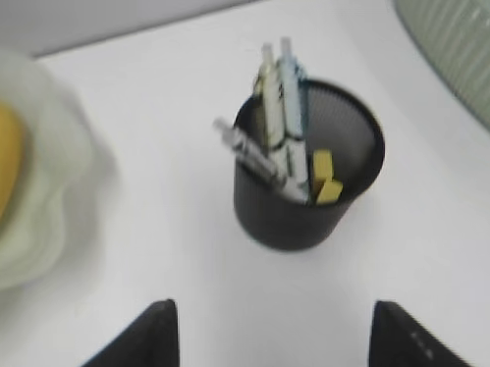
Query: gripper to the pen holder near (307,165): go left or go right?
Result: Right.
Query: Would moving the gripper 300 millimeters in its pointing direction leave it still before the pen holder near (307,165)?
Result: No.
